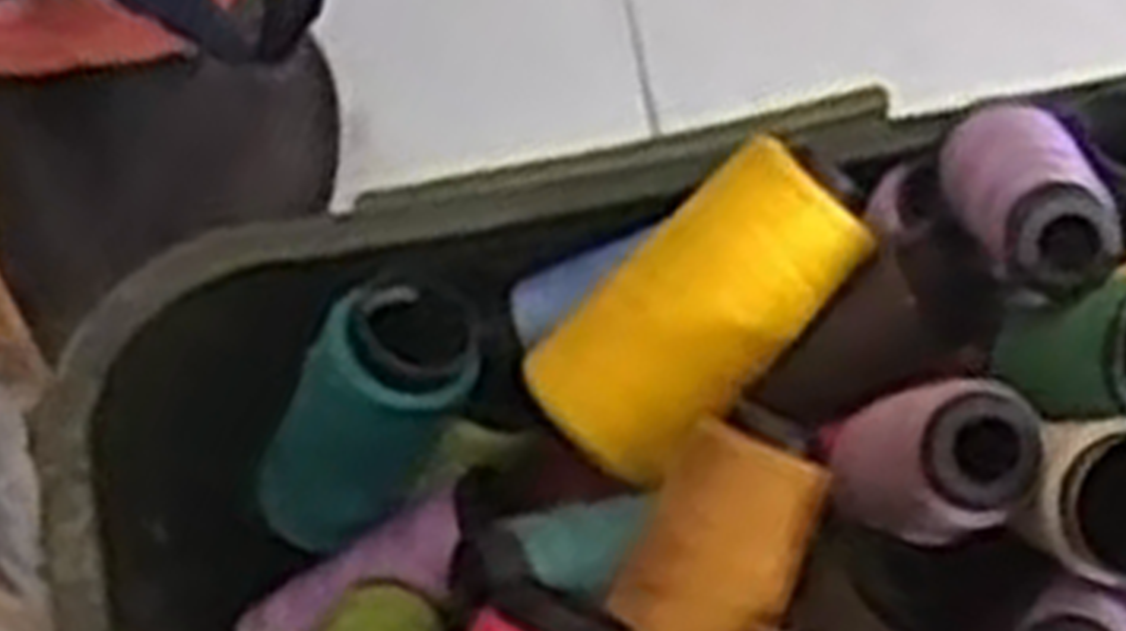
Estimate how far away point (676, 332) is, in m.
0.707
